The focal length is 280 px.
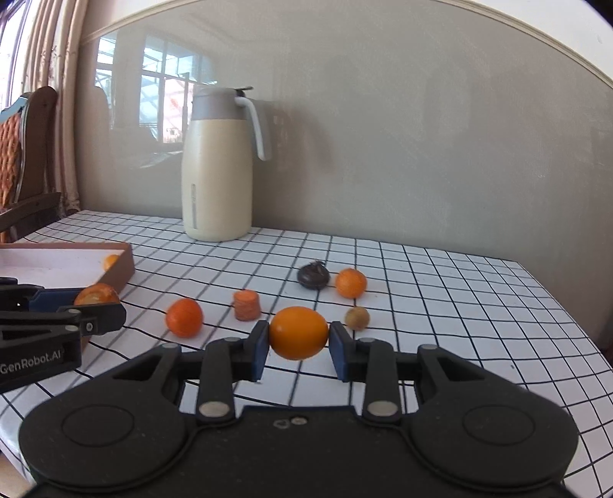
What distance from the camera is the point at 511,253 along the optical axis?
53.0 cm

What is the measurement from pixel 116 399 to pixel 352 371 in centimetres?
7.6

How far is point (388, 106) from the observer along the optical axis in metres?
0.48

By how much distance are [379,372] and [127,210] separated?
2.630ft

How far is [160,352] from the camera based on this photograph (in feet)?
0.26

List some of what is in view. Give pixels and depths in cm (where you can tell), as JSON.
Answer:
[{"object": "small brown fruit", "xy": [357, 317], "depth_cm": 28.9}, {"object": "wooden chair", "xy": [23, 153]}, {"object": "orange", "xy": [299, 332], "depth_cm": 13.3}, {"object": "dark mangosteen", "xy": [313, 275], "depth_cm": 36.8}]

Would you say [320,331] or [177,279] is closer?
[320,331]

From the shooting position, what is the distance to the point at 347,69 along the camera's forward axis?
464 millimetres

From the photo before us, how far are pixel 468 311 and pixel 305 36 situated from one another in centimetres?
57.5

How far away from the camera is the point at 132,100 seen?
0.56 metres

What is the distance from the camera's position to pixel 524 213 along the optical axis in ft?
1.61

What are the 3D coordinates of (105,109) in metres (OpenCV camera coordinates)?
(-0.538, -0.419, 0.579)

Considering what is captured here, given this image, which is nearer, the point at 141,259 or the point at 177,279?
the point at 177,279

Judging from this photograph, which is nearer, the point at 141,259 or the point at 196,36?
the point at 141,259

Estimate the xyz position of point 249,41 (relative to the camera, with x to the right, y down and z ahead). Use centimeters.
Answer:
(-10.5, -46.3, 46.9)

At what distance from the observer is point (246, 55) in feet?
1.58

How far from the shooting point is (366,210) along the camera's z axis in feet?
1.86

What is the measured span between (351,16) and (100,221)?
0.73 meters
